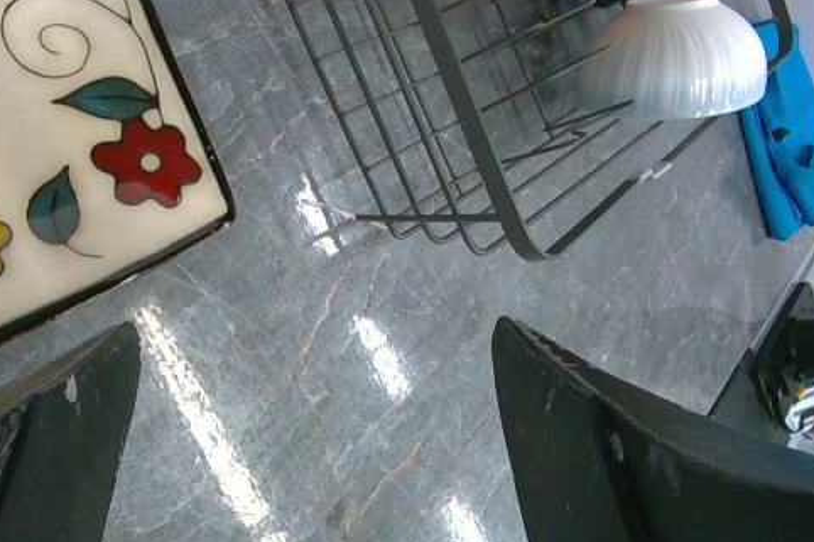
Ignoring sideways offset, the white bowl at (681, 58) is ahead of the fingertips along the gripper's axis by 26.6 cm.
In this image, the white bowl at (681, 58) sits on the gripper's right.
